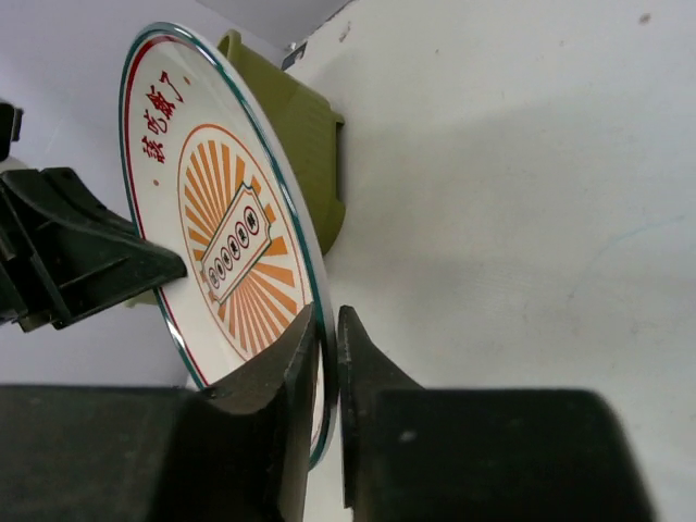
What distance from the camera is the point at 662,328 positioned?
21.2cm

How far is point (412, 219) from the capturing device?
397mm

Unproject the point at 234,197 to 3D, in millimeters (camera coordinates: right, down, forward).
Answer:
(-51, -31, 190)

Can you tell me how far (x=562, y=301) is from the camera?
259mm

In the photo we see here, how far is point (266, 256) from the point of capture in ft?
0.585

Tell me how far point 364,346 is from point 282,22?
870mm

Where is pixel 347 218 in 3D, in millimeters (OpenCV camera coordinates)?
(-1, -57, 492)

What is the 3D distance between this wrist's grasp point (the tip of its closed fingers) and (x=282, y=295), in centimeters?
3.2

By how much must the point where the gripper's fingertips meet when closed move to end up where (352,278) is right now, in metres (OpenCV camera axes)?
(0.011, -0.005, 0.302)

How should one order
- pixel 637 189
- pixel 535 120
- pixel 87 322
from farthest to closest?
pixel 87 322 → pixel 535 120 → pixel 637 189

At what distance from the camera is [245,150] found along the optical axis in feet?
0.562

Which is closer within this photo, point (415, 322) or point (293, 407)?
point (293, 407)

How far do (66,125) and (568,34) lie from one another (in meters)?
0.765

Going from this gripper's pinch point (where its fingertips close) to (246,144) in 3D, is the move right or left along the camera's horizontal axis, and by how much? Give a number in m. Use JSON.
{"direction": "left", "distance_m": 0.034}

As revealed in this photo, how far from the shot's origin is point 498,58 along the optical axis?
0.359m

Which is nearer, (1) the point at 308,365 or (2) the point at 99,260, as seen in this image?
(1) the point at 308,365

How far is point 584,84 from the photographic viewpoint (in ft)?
0.936

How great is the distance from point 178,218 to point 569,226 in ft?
0.782

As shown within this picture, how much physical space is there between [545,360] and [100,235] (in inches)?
11.09

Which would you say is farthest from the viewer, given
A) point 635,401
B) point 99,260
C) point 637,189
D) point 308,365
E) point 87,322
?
point 87,322

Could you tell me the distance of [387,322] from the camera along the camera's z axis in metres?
0.387

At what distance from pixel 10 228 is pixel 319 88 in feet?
1.688

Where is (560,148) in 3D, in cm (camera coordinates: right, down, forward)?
(14.4, -8.1, 28.7)

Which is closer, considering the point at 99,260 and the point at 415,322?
the point at 99,260

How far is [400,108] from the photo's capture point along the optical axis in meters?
0.460

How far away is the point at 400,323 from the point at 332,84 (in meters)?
0.418

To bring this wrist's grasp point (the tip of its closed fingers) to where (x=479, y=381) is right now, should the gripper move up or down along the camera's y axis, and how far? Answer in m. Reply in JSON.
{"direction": "down", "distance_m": 0.062}
